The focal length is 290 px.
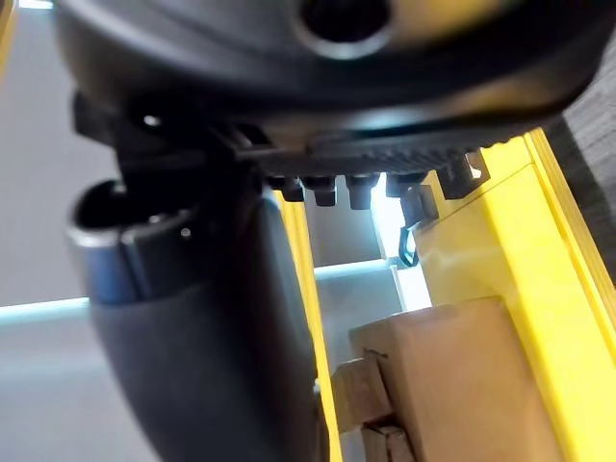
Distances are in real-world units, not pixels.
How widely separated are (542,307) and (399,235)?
21.96 inches

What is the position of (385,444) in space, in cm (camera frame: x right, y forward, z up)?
(11.5, 46.4, -33.0)

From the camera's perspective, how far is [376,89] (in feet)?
0.168

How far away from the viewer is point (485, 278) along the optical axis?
2.176ft

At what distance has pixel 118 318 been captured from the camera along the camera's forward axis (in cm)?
5.8

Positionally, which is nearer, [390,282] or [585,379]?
[585,379]

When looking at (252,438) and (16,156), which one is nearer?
(252,438)

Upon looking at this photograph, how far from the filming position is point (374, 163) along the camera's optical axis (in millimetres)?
72

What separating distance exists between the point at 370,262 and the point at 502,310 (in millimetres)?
494

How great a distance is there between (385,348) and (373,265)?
53.3 cm

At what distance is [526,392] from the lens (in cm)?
55.9

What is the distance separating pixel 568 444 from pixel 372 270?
63.9 cm

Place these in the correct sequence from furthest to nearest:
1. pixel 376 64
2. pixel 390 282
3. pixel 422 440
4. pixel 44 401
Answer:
1. pixel 390 282
2. pixel 44 401
3. pixel 422 440
4. pixel 376 64

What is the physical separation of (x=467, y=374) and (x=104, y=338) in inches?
24.44

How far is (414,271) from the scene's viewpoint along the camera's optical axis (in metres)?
1.041

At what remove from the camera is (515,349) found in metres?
0.583

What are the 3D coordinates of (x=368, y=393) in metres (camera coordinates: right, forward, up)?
(0.098, 0.525, -0.282)

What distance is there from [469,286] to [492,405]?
266 millimetres

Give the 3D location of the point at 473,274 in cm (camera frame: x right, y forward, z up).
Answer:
(38.2, 69.7, -9.1)

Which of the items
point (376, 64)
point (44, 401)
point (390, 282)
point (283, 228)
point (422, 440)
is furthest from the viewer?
point (390, 282)

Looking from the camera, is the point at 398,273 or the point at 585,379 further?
the point at 398,273

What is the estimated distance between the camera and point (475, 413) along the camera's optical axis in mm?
516

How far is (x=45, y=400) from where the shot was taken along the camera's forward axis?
72.3 centimetres
